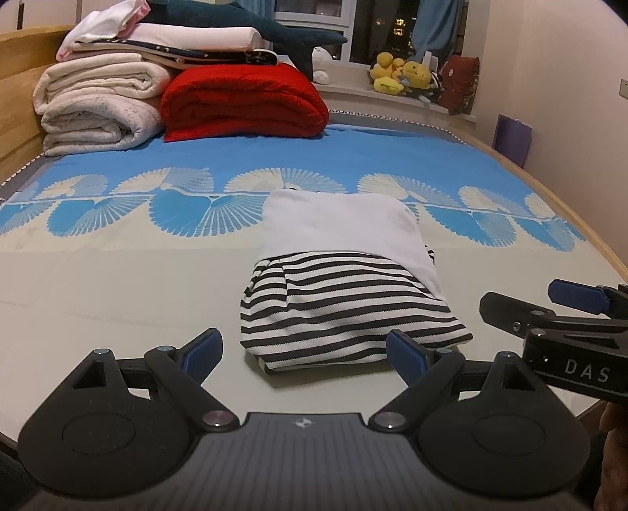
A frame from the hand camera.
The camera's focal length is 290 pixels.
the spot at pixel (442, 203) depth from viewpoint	645 millimetres
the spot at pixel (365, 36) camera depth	1695 millimetres
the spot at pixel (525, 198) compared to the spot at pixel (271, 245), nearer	the spot at pixel (271, 245)
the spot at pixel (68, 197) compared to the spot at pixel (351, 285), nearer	the spot at pixel (351, 285)
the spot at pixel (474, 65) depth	1094 millimetres
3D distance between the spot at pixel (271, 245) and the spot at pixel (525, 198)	911 millimetres
